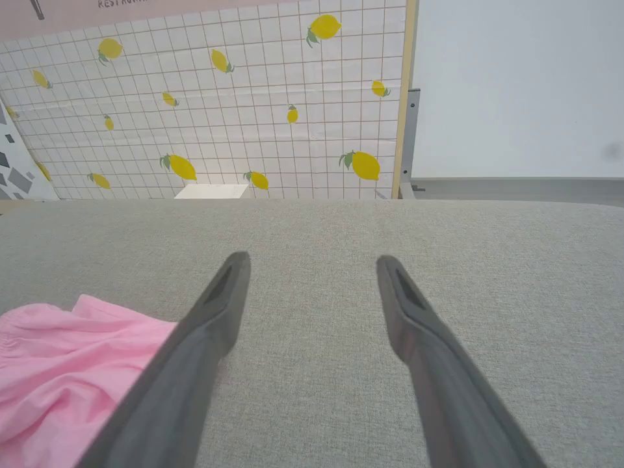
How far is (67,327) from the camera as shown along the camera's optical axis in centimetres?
23.8

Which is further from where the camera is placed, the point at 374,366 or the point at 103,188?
the point at 103,188

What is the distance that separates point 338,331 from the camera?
0.270 metres

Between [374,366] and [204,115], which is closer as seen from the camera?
[374,366]

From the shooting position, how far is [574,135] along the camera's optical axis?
932mm

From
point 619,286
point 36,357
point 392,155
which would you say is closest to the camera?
point 36,357

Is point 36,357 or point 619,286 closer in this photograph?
point 36,357

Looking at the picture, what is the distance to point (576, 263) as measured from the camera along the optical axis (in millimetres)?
326

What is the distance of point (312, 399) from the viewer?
22.7cm

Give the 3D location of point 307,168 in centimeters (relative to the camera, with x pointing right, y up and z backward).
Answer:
(-1.4, 19.0, -92.1)

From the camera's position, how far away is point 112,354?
0.751 feet

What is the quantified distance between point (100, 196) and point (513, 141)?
4.512ft

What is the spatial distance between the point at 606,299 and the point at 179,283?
0.399 meters

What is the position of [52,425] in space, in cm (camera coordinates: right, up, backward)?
(-16.2, -12.0, -18.7)

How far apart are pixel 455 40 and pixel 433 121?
21.4cm

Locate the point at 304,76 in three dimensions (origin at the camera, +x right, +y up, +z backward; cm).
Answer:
(-1.9, 38.7, -78.0)

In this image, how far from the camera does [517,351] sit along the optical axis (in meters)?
0.249

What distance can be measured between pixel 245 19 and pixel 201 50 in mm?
136

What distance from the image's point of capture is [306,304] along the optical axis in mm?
295

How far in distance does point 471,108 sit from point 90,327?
1.036 m

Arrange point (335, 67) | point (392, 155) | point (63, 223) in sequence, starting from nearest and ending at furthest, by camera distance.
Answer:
point (63, 223), point (335, 67), point (392, 155)

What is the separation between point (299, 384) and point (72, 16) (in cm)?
104.6

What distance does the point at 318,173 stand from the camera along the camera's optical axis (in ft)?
3.044
